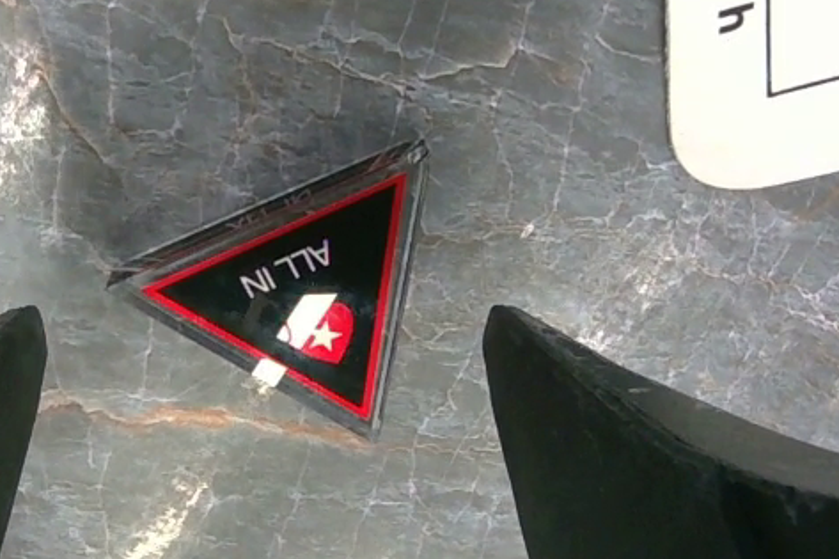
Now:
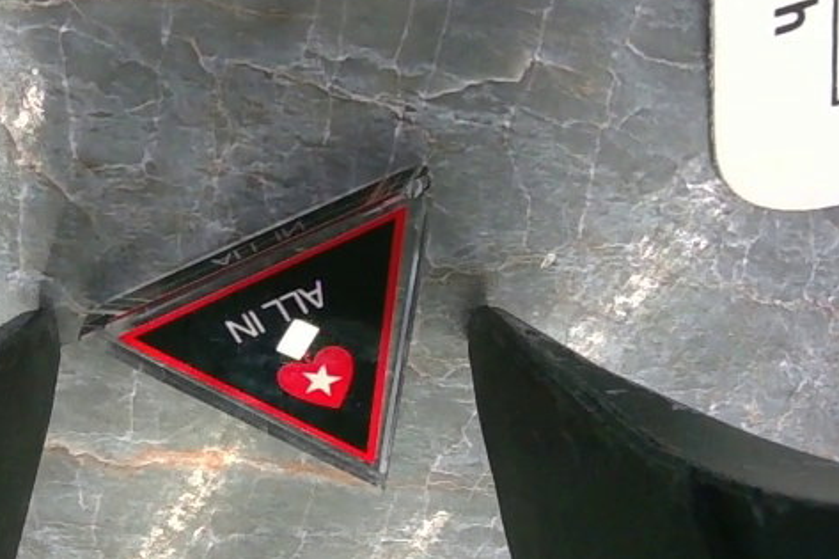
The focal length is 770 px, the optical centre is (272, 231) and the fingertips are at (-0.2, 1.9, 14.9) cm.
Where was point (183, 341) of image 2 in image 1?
[200, 295]
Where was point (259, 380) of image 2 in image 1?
[267, 335]
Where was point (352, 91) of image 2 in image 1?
[360, 70]
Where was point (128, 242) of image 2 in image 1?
[154, 203]
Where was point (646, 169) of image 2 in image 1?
[612, 149]
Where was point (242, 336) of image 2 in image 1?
[254, 291]
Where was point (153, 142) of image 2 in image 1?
[183, 111]
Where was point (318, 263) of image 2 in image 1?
[326, 223]
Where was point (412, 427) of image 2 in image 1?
[403, 389]
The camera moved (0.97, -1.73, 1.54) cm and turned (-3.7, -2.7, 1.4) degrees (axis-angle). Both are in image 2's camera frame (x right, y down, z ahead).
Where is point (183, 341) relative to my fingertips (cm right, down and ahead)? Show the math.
In image 1: (200, 295)
Lens distortion: small
Without the rotation = (200, 295) rotated by (3.7, 2.7, -1.4) degrees = (238, 246)
Parallax in y = 246 - 341 = -95 px
Pixels from centre = 246 - 231 = 15 px
Depth = (focal length * move down - pixels from centre * move ahead) / parallax = (770 * (-1.73) - 15 * 1.54) / (-95) = (-1332.1 - 23.1) / (-95) = -1355.2 / (-95) = 14.3 cm
Right of the camera = (x - centre x) * depth / focal length = (183 - 272) * 14.3 / 770 = -1.7 cm
Down from the camera = (y - centre y) * depth / focal length = (341 - 231) * 14.3 / 770 = 2.0 cm
Offset = (right, down, depth) - fingertips = (-1.7, 2.0, 14.3) - (-0.2, 1.9, 14.9) = (-1.5, 0.1, -0.6) cm
Between the fingers? yes
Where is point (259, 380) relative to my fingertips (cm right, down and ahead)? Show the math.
In image 1: (267, 335)
Lens distortion: small
Without the rotation = (267, 335) rotated by (3.7, 2.7, -1.4) degrees = (305, 284)
Parallax in y = 284 - 380 = -96 px
Pixels from centre = 284 - 231 = 53 px
Depth = (focal length * move down - pixels from centre * move ahead) / parallax = (770 * (-1.73) - 53 * 1.54) / (-96) = (-1332.1 - 81.62) / (-96) = -1413.72 / (-96) = 14.7 cm
Right of the camera = (x - centre x) * depth / focal length = (259 - 272) * 14.7 / 770 = -0.2 cm
Down from the camera = (y - centre y) * depth / focal length = (380 - 231) * 14.7 / 770 = 2.8 cm
Offset = (right, down, depth) - fingertips = (-0.2, 2.8, 14.7) - (-0.2, 1.9, 14.9) = (0.0, 0.9, -0.2) cm
Between the fingers? yes
